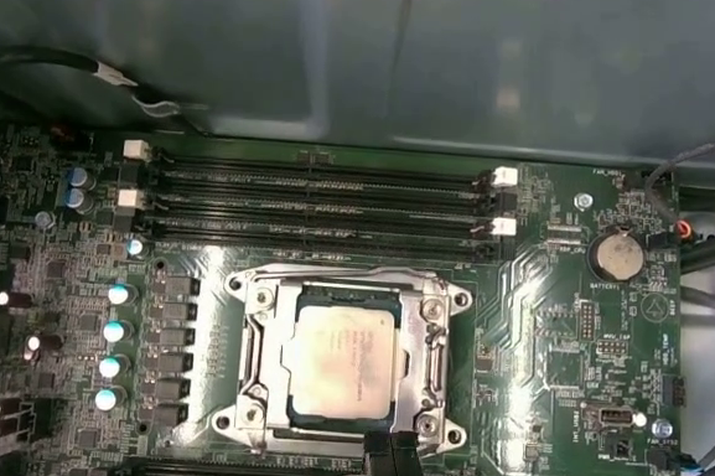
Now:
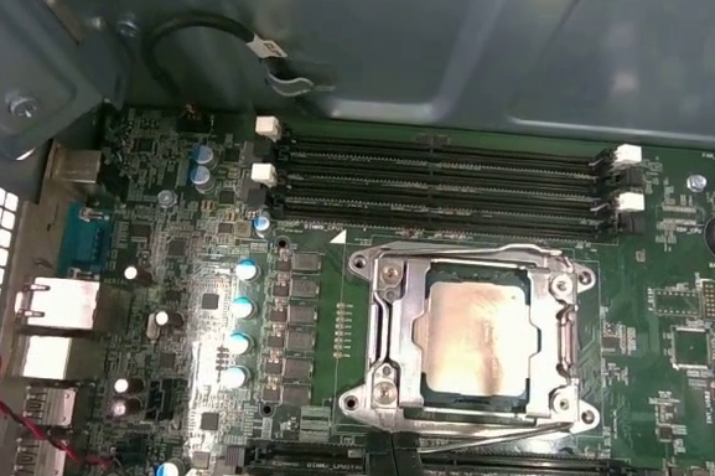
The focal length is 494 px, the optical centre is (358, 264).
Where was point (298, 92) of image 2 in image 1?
[167, 113]
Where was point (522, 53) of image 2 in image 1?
[372, 85]
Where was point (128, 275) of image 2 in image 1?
[1, 300]
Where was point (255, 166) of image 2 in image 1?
[122, 192]
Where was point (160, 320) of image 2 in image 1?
[32, 345]
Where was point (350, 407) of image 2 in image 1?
[221, 426]
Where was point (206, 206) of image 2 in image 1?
[84, 227]
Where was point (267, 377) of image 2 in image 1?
[143, 397]
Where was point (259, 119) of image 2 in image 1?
[127, 143]
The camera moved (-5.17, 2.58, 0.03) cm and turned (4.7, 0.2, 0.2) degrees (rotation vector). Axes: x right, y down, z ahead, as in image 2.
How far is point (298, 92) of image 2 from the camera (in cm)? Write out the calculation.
In image 1: (167, 113)
Lens distortion: small
Corrected for the turn = (167, 113) rotated by (-4.7, -0.2, -0.2) degrees = (169, 157)
Disparity in x = 169 - 298 = -129 px
Pixels from centre = 169 - 358 = -189 px
Depth = (focal length * move right - pixels from centre * move ahead) / disparity = (494 * (-5.17) - (-189) * 0.03) / (-129) = (-2553.98 - (-5.67)) / (-129) = -2548.31 / (-129) = 19.8 cm
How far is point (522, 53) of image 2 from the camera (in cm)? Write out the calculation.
In image 1: (372, 85)
Lens distortion: small
Corrected for the turn = (372, 85) rotated by (-4.7, -0.2, -0.2) degrees = (369, 130)
Disparity in x = 369 - 522 = -153 px
Pixels from centre = 369 - 358 = 11 px
Depth = (focal length * move right - pixels from centre * move ahead) / disparity = (494 * (-5.17) - 11 * 0.03) / (-153) = (-2553.98 - 0.33) / (-153) = -2554.31 / (-153) = 16.7 cm
